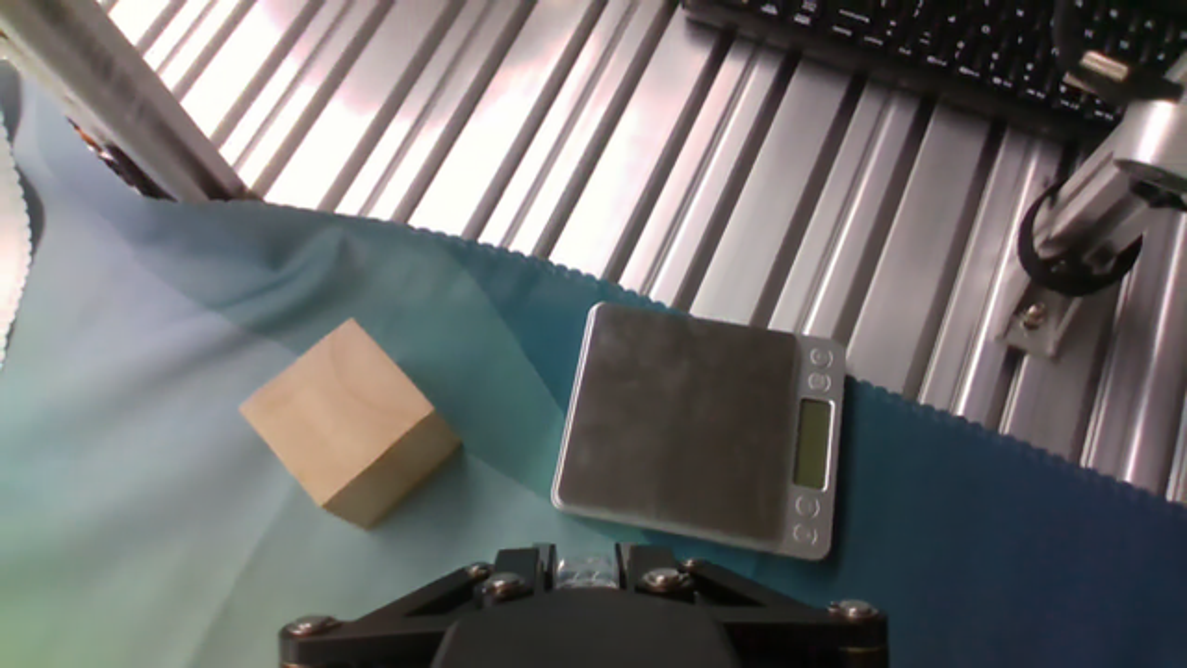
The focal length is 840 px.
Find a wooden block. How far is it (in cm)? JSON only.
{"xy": [349, 446], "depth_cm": 34.5}
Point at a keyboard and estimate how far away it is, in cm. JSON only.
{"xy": [891, 45], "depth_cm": 45.7}
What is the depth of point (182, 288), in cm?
43.7
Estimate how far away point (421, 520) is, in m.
0.388
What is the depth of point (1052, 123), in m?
0.442
